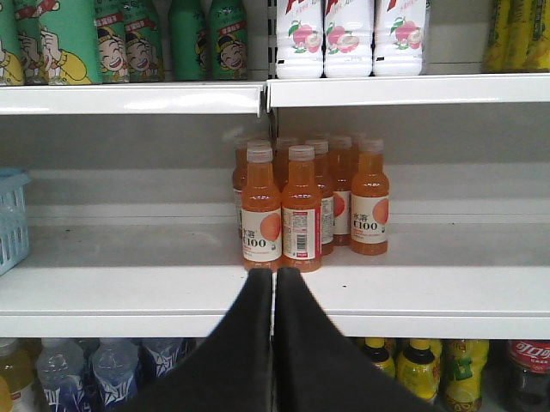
> What's the camera depth reading for point <354, 186>? Give it in m. Roughly is fine. Return JSON.
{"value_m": 0.72}
> Distance from camera: which is greater, the coke seen at <528, 356> or point <55, 194>? Return JSON.
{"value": "point <55, 194>"}
> What distance separates point <71, 245> from the coke seen at <528, 356>? Give it in m. Roughly is fine. Return JSON.
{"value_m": 0.82}
> Would point <266, 201> be farther from the viewpoint than point <427, 224>? Return JSON.
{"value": false}
> how far is point <354, 186> from point <427, 224> in real life
Give it in m. Roughly is fine. Return JSON.
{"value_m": 0.24}
> depth of point <71, 245>
Give it in m. Roughly is fine. Return JSON.
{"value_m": 0.80}
> Find the distance between point <76, 305> and the camera. Give it in m. Roughly is fine. Return JSON.
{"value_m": 0.59}
